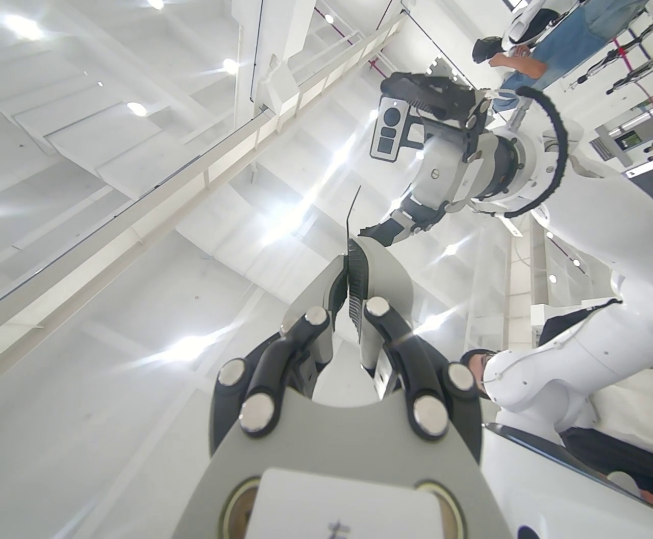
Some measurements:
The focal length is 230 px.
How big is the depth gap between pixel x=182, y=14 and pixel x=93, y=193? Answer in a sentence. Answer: My estimate is 0.68 meters.
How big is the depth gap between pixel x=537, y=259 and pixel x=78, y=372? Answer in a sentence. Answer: My estimate is 2.57 meters.
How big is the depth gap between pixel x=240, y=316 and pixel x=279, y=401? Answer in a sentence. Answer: My estimate is 4.52 meters.
